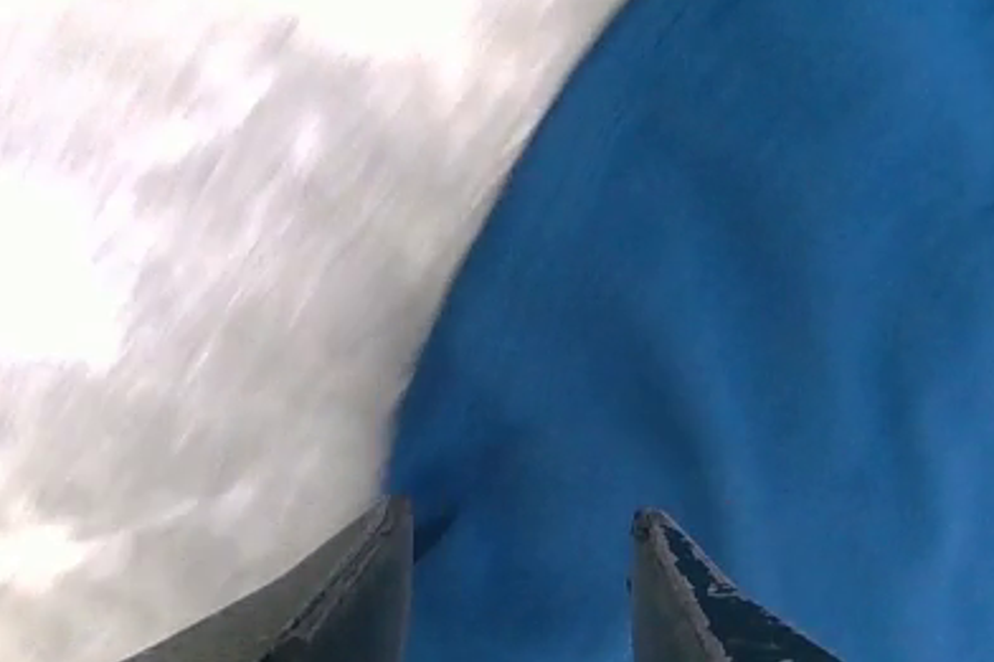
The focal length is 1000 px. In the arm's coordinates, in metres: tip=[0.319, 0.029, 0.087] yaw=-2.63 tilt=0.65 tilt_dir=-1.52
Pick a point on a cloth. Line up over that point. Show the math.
Cloth: pixel (926, 257)
Going straight down, the gripper lands at: (422, 389)
Gap right in the image ≈ 0.126 m
Gap up in the image ≈ 0.024 m
Image right, in the arm's axes = (cos(yaw), sin(yaw)) = (cos(-2.63), sin(-2.63)) = (-0.872, -0.490)
Image up, in the arm's axes = (-sin(yaw), cos(yaw)) = (0.490, -0.872)
Move = gap right * image right + gap up * image up = 0.126 * (-0.872, -0.490) + 0.024 * (0.490, -0.872) = (-0.098, -0.083) m
Target = tip + move = (0.319, 0.029) + (-0.098, -0.083) = (0.221, -0.054) m
Distance to move = sqrt((-0.098)^2 + (-0.083)^2) = 0.128 m
Lined up before moving (within 0.02 m)? 0.128 >= 0.02, so no
